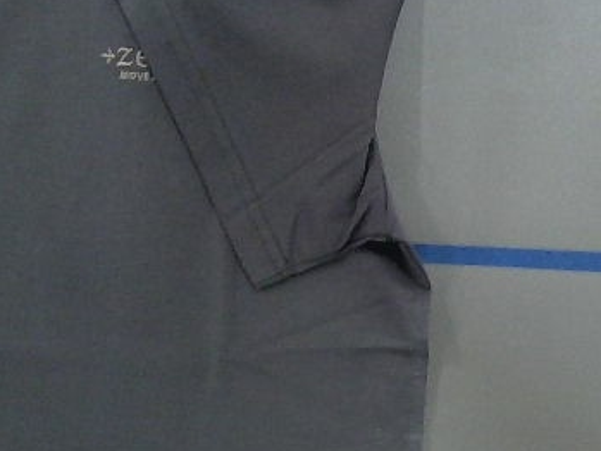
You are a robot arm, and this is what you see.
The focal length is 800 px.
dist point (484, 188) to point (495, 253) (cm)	3.2
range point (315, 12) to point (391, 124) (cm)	6.6
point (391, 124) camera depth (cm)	39.1
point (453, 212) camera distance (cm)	38.3
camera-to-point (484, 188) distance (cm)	38.0
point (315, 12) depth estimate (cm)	39.7
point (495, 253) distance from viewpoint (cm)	37.8
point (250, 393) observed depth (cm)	40.3
